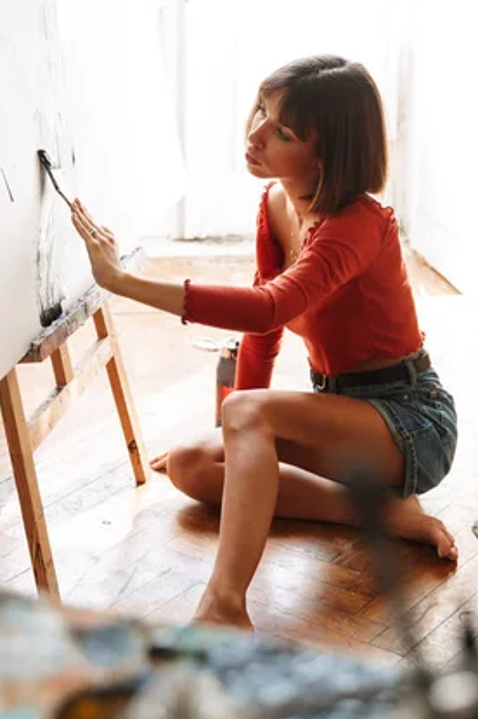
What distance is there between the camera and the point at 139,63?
249cm

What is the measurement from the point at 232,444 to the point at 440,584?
43 centimetres

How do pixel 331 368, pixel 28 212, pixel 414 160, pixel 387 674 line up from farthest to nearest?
pixel 414 160
pixel 331 368
pixel 28 212
pixel 387 674

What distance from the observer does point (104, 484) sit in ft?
8.09

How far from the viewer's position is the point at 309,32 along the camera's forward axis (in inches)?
172

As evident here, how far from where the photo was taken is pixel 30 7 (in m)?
1.83

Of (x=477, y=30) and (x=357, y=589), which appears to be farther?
(x=477, y=30)

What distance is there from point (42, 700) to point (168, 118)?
200cm

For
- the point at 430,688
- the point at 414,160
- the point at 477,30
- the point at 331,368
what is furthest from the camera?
the point at 414,160

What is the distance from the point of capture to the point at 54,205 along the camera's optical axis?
1918 mm

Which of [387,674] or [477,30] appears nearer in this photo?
[387,674]

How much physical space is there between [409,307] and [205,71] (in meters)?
2.49

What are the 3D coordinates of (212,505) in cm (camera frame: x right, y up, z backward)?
(-5, -28, -235)

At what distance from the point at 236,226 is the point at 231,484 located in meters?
2.73

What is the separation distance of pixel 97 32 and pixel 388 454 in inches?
35.7

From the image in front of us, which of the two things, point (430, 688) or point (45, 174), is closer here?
point (430, 688)

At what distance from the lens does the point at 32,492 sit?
1.78m

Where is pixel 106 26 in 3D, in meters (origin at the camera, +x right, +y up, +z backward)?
(-0.24, 0.61, -2.26)

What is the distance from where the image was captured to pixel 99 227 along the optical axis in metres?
1.92

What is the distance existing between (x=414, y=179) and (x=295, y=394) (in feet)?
8.69

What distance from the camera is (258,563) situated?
6.67ft

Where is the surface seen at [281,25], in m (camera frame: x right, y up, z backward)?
(0.15, 1.17, -4.35)

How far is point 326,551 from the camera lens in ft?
7.12
